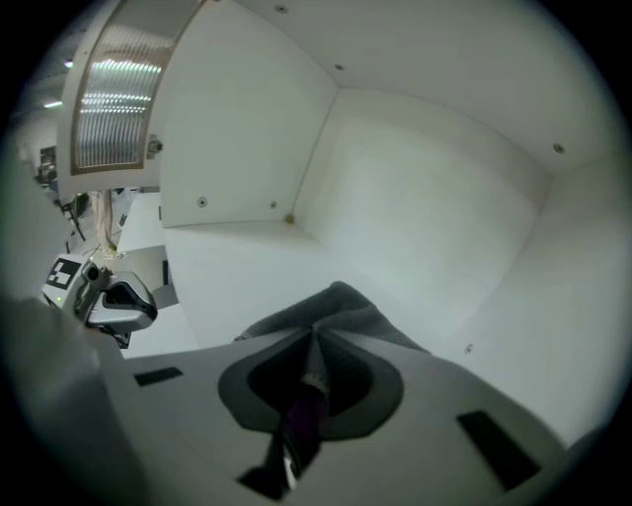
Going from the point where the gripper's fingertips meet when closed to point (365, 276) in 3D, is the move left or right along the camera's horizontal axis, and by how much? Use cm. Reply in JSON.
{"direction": "right", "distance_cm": 9.2}

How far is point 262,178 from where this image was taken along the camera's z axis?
22.5cm

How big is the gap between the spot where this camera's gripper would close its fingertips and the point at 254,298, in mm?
68

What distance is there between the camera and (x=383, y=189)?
0.21 metres

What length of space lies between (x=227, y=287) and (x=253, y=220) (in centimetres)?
16.0

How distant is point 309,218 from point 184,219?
22.2 cm

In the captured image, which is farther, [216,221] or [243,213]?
[243,213]

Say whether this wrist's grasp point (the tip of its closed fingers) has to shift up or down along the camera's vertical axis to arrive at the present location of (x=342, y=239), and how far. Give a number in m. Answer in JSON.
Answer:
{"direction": "up", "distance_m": 0.077}

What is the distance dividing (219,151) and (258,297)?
0.19m

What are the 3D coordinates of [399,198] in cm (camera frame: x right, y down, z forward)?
(12.2, -8.3, 20.2)

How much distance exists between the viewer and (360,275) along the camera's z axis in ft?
0.85

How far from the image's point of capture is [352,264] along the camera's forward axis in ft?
0.89

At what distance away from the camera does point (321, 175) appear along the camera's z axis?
26.9 cm

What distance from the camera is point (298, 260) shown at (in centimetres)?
22.7

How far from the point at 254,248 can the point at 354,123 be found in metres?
0.27

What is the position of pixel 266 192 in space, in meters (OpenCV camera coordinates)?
(-0.094, -0.108, 0.248)

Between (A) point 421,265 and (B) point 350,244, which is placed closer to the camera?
(A) point 421,265

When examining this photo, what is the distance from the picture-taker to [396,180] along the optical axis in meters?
0.20

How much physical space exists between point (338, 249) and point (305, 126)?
236 mm

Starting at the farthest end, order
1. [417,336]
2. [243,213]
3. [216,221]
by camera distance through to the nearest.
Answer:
[243,213]
[216,221]
[417,336]

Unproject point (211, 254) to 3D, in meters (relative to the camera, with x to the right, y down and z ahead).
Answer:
(-0.130, 0.002, 0.159)

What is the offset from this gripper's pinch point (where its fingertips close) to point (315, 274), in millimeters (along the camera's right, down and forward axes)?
(2, -22, 109)

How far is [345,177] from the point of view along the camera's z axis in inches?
9.62

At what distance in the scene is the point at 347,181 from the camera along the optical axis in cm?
24.4

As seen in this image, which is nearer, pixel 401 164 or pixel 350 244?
pixel 401 164

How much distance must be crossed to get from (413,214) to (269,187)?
24.1cm

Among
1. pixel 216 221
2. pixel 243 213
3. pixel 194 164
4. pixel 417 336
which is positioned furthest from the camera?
pixel 243 213
